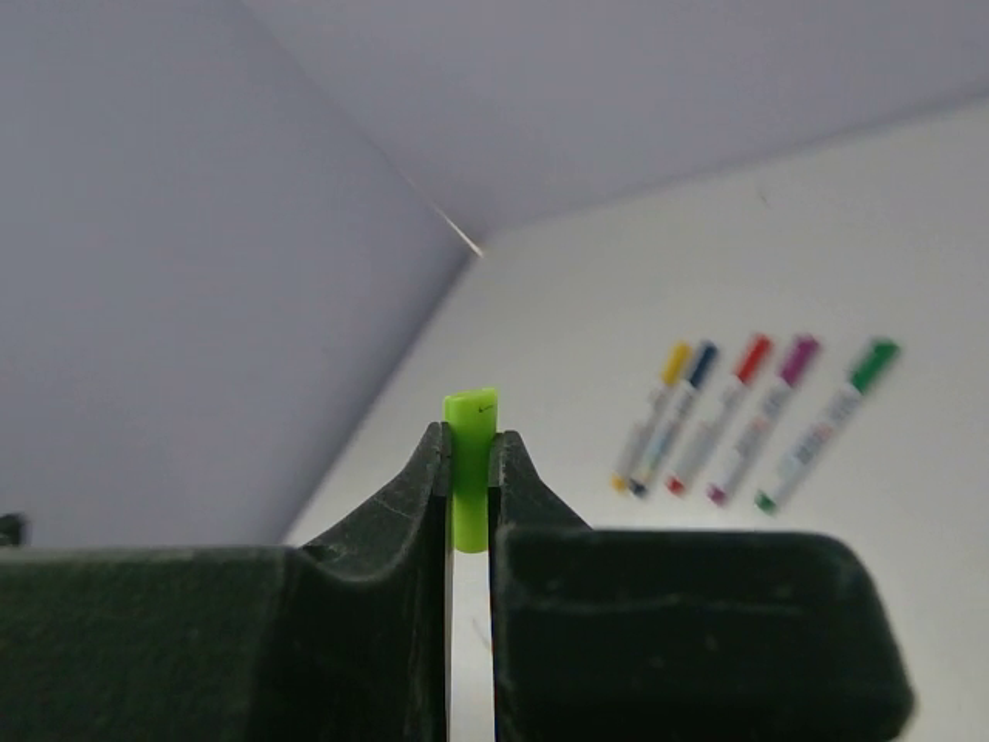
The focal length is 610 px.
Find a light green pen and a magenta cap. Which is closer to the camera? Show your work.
Light green pen: at (469, 410), depth ≈ 14.1 cm
Magenta cap: at (805, 347), depth ≈ 44.0 cm
Depths: 14.1 < 44.0
Closer to the camera: light green pen
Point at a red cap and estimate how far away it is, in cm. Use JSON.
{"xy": [761, 347], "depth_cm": 47.1}
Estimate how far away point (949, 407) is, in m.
0.352
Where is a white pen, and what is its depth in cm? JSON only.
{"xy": [739, 456], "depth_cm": 42.0}
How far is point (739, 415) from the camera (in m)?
0.445
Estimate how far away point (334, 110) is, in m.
0.876
